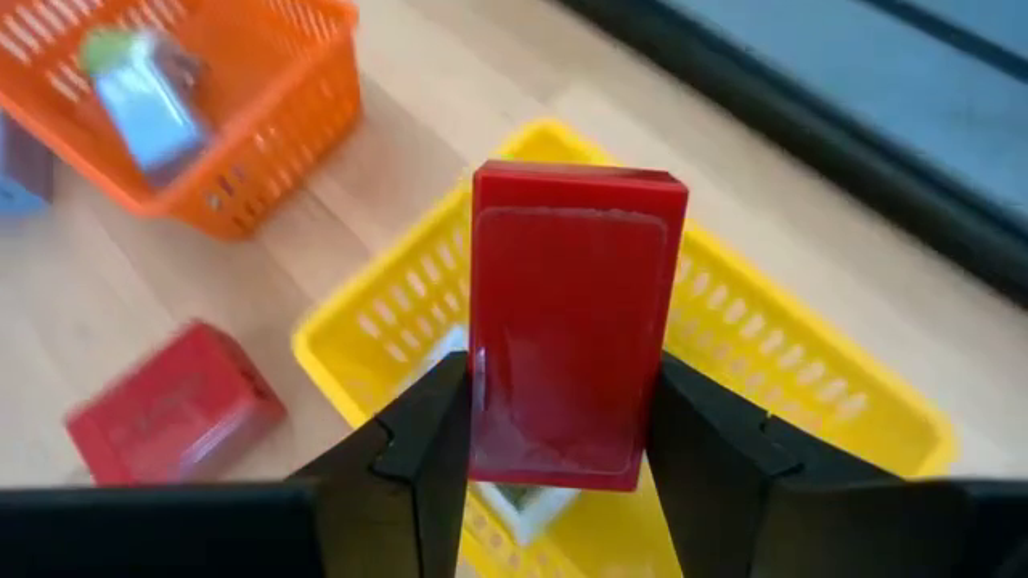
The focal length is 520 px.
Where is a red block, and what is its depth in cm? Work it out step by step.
Pixel: (172, 423)
Endpoints: (134, 369), (212, 472)
Size in pixels = √((212 - 134)² + (472 - 369)²) = 129 px
True size ≈ 4.7 cm
Depth = focal length · true size / size in pixels = 520 · 4.7 / 129 = 18.9 cm
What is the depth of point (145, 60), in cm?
21.5
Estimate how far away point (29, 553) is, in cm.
3.6
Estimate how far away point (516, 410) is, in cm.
9.1
